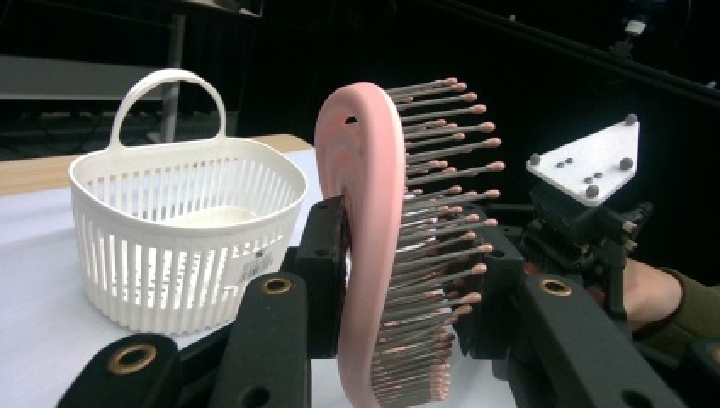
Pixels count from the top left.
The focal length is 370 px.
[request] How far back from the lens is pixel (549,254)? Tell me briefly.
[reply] Roughly 0.247 meters.
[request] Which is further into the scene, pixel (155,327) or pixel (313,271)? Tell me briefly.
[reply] I think pixel (155,327).
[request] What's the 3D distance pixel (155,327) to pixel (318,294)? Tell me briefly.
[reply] Approximately 0.222 meters.
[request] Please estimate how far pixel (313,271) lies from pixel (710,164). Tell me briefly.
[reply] My estimate is 1.302 meters.
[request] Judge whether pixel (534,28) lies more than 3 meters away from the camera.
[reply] No.
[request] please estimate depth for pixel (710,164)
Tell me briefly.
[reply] Close to 0.972 meters.
